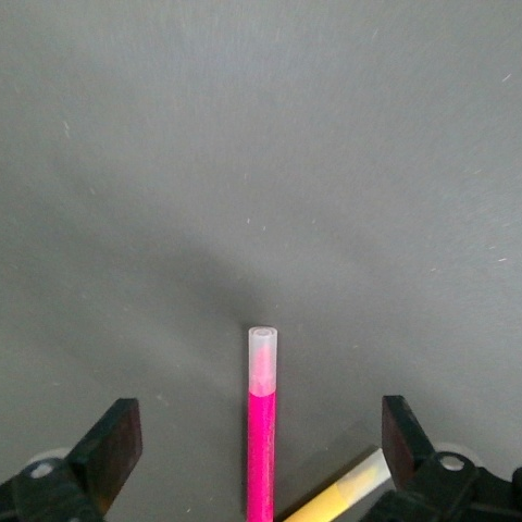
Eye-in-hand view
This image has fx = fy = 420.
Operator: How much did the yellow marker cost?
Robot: I can't tell the yellow marker's price from a photo.
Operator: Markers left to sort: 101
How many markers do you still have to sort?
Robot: 101 markers
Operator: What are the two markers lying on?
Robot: A plain grey surface
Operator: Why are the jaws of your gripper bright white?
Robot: They aren't white; they're black
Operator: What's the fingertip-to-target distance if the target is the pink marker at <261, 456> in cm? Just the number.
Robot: 9.6
